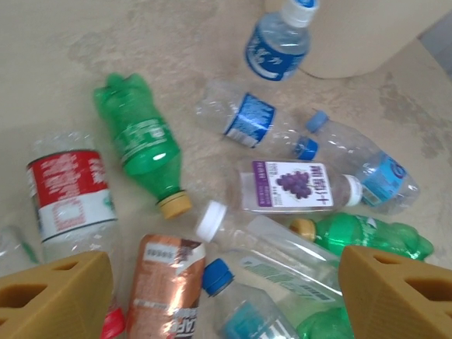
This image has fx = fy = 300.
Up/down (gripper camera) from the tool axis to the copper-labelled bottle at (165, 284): down
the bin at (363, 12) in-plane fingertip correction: right 17 cm, up 6 cm
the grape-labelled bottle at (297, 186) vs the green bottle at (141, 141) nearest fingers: the green bottle
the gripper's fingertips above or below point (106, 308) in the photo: above
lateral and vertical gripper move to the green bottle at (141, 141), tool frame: left 8 cm, down 5 cm
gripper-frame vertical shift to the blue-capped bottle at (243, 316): down 17 cm
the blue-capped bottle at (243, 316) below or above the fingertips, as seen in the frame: below
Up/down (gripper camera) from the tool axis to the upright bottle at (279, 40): up
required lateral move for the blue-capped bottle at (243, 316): right
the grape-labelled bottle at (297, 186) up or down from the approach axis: down
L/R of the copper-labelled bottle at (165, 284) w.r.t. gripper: left
